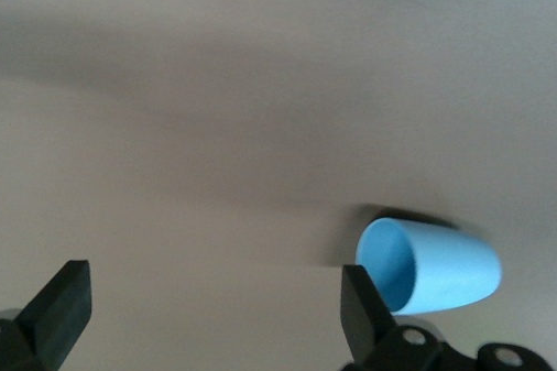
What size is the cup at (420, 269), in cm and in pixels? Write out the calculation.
Actual span ≈ 12.4 cm
Opposite edges: (356, 259), (498, 283)
Span in pixels = √((498 - 356)² + (283 - 259)²) = 144 px
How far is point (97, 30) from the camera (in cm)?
26.2
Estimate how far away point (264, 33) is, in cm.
28.0
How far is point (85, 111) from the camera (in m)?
0.289
